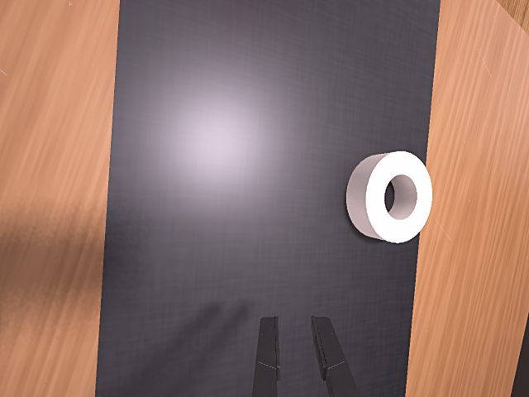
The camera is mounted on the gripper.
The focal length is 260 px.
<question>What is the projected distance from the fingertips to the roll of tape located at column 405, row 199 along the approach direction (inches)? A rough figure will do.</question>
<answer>4 inches.</answer>
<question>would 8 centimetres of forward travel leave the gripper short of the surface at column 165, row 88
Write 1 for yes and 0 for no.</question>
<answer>0</answer>
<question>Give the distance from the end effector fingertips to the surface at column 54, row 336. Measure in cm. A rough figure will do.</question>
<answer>About 11 centimetres.</answer>
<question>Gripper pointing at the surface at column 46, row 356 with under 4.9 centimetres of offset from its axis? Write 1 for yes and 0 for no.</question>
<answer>0</answer>
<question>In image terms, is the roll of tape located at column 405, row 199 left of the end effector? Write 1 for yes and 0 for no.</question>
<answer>0</answer>
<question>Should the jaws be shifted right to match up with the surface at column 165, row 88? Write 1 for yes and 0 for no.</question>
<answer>0</answer>
